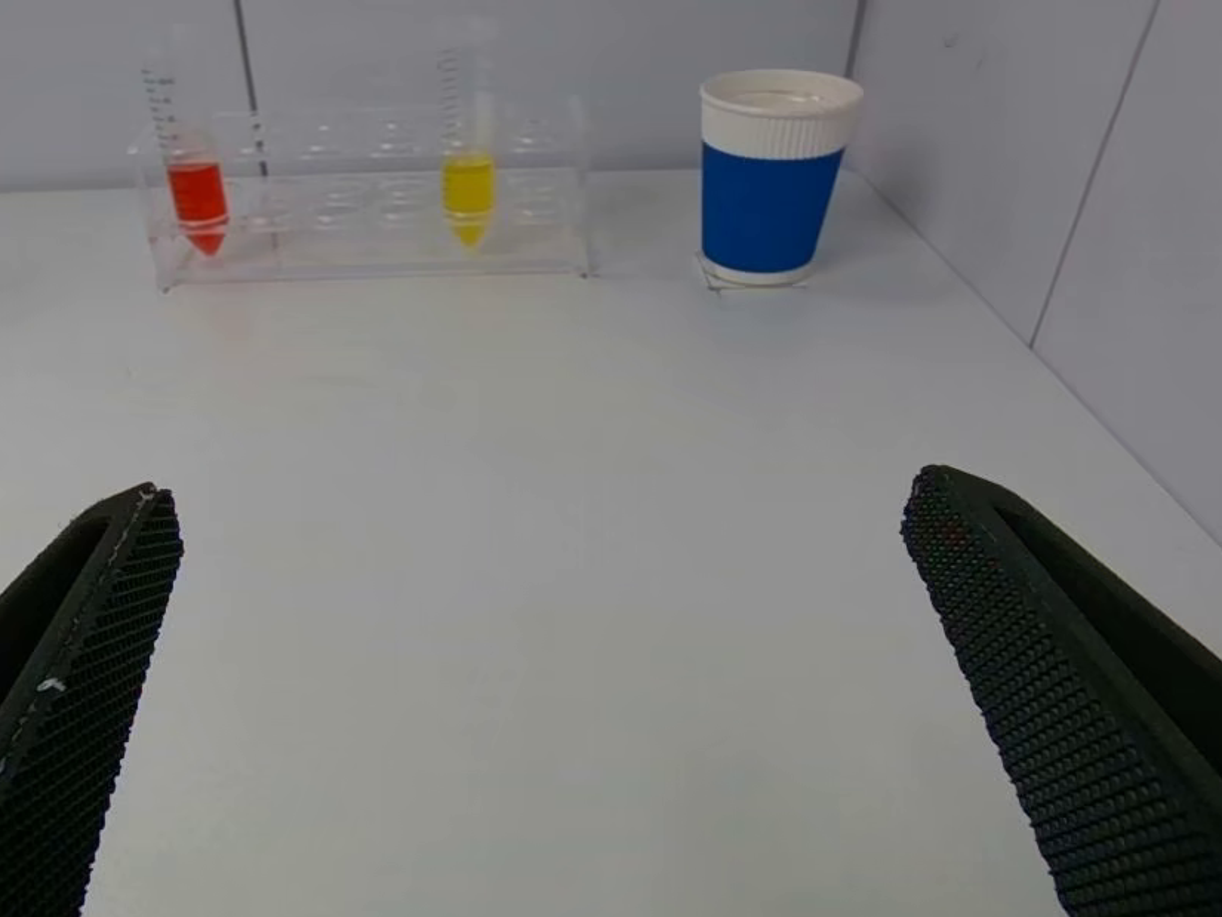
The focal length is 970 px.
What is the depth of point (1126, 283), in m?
0.375
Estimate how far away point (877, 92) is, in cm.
60.1
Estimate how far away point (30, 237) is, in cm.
60.1
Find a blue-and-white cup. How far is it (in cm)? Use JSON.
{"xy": [779, 113], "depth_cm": 44.5}
